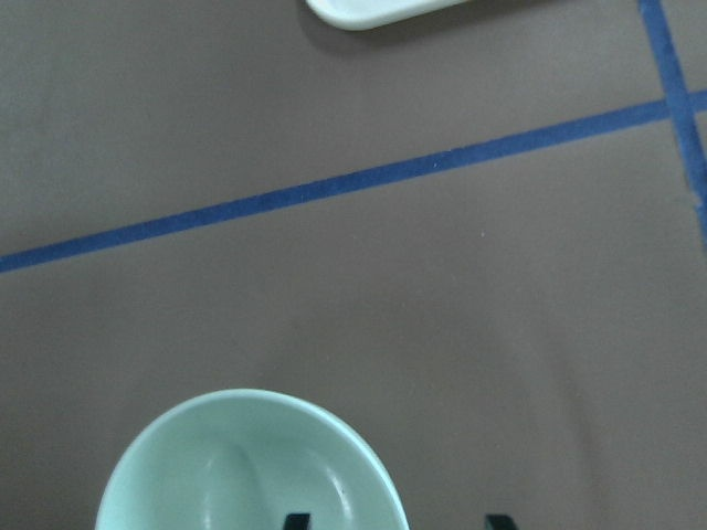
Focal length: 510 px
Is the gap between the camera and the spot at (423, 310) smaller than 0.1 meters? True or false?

False.

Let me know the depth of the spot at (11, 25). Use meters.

0.320 meters.

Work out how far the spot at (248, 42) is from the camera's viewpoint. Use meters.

0.284 meters.

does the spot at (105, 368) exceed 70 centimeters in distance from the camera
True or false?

False.

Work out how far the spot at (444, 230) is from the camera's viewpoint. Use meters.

0.251 meters.

